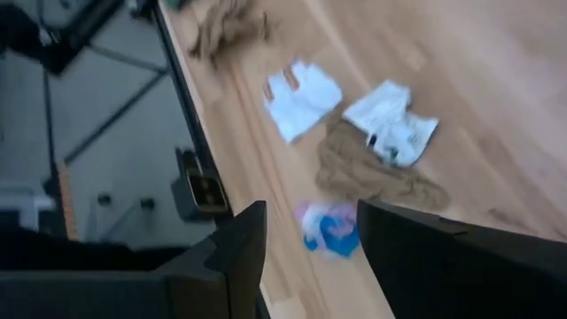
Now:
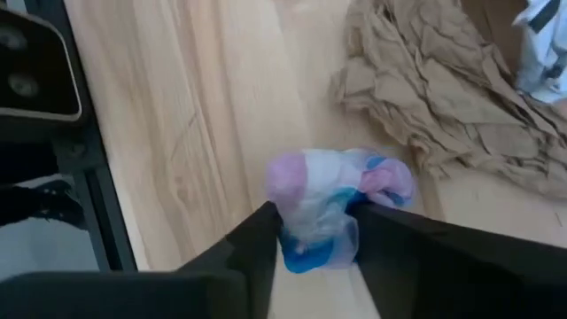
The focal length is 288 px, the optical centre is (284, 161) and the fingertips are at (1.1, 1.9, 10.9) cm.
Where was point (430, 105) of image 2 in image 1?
[355, 178]
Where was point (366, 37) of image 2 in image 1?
[324, 158]
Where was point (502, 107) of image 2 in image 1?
[386, 173]
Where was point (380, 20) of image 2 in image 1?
[328, 151]
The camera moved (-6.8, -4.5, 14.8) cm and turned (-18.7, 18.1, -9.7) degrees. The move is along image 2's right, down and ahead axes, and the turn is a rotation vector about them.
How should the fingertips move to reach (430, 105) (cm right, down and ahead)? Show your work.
Match in image 1: (355, 178)
Lens distortion: small
Without the rotation = (355, 178) rotated by (18.7, -18.1, 9.7) degrees = (267, 87)
Shift in x = 267 - 430 = -163 px
Pixels from centre = 267 - 284 = -17 px
Depth = (focal length * move right - pixels from centre * move ahead) / shift = (288 * (-6.8) - (-17) * 14.8) / (-163) = (-1958.4 - (-251.6)) / (-163) = -1706.8 / (-163) = 10.5 cm
Right of the camera = (x - centre x) * depth / focal length = (430 - 284) * 10.5 / 288 = 5.3 cm
Down from the camera = (y - centre y) * depth / focal length = (105 - 161) * 10.5 / 288 = -2.0 cm
Offset = (right, down, depth) - fingertips = (5.3, -2.0, 10.5) - (1.1, 1.9, 10.9) = (4.2, -3.9, -0.4) cm
Between the fingers? no
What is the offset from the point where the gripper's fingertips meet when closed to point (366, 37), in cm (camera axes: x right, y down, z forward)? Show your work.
Match in image 1: (324, 158)
Lens distortion: small
Without the rotation = (324, 158) rotated by (18.7, -18.1, 9.7) degrees = (240, 59)
Shift in x = 240 - 366 = -126 px
Pixels from centre = 240 - 284 = -44 px
Depth = (focal length * move right - pixels from centre * move ahead) / shift = (288 * (-6.8) - (-44) * 14.8) / (-126) = (-1958.4 - (-651.2)) / (-126) = -1307.2 / (-126) = 10.4 cm
Right of the camera = (x - centre x) * depth / focal length = (366 - 284) * 10.4 / 288 = 3.0 cm
Down from the camera = (y - centre y) * depth / focal length = (37 - 161) * 10.4 / 288 = -4.5 cm
Offset = (right, down, depth) - fingertips = (3.0, -4.5, 10.4) - (1.1, 1.9, 10.9) = (1.9, -6.4, -0.5) cm
Between the fingers? no
